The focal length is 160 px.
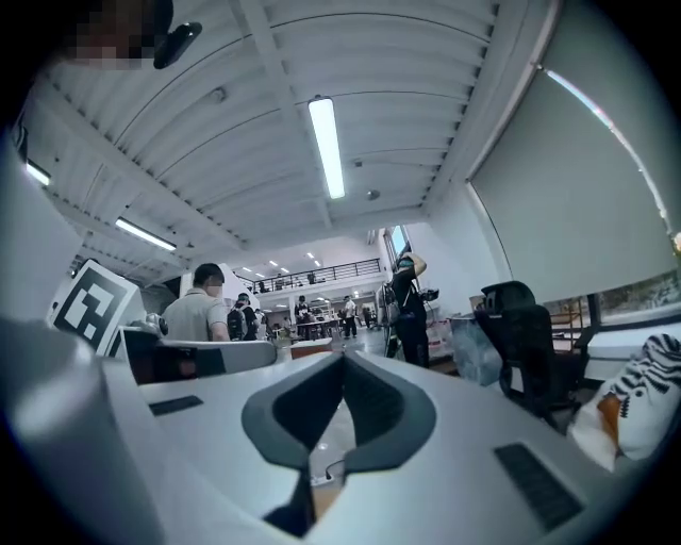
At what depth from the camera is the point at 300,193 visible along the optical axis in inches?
82.72

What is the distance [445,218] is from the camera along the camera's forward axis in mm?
2362

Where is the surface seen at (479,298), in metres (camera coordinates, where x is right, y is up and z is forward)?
(1.814, -0.347, 1.776)

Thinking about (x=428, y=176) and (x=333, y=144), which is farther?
(x=428, y=176)

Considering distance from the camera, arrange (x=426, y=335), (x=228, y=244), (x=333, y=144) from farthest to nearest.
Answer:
1. (x=228, y=244)
2. (x=426, y=335)
3. (x=333, y=144)

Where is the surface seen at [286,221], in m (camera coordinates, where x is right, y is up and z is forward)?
(-1.015, 0.896, 2.665)

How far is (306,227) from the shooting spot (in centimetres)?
292.5

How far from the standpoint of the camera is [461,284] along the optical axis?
223.4 centimetres

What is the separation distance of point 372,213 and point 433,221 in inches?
46.03

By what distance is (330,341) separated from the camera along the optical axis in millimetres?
2395

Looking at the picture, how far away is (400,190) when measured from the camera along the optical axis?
237.3 cm

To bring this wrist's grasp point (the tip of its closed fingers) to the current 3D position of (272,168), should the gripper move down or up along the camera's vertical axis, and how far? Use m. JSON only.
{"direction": "up", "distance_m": 1.282}

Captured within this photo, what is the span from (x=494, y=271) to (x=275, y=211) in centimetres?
320.1

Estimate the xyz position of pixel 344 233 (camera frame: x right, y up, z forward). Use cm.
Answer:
(-0.4, 72.7, 292.5)

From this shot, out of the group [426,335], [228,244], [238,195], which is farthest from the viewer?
[228,244]

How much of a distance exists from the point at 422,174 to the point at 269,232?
2822mm

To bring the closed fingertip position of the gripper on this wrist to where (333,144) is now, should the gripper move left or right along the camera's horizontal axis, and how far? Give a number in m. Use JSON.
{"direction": "left", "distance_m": 0.089}

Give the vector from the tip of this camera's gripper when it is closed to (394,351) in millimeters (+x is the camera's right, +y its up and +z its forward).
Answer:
(516, -757, 1404)

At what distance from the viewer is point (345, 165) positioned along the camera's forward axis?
1789mm

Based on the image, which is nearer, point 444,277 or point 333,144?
point 333,144

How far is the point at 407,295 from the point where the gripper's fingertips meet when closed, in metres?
1.59

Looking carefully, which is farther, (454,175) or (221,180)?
(454,175)

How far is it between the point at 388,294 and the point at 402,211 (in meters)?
1.96

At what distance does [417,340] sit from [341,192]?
6.046ft

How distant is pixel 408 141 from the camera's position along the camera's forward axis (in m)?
1.51

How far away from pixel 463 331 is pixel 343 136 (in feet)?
8.30

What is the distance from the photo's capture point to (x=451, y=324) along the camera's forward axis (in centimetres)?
177.8
